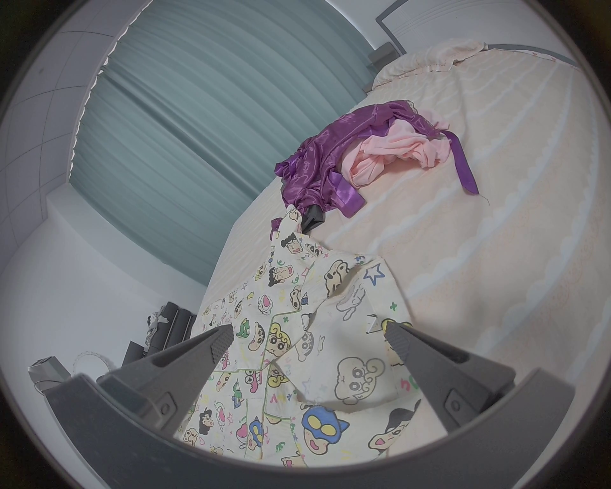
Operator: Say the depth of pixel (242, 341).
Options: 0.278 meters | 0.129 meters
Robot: 0.278 meters
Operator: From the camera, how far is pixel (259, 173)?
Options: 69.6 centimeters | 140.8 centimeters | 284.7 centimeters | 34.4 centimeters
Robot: 140.8 centimeters
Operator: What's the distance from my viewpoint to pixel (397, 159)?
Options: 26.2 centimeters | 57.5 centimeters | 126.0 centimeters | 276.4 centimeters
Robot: 26.2 centimeters
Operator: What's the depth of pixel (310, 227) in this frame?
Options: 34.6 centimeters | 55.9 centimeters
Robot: 34.6 centimeters
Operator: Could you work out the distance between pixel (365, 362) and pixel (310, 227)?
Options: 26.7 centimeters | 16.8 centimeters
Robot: 26.7 centimeters
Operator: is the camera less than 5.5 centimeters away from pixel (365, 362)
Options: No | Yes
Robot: No
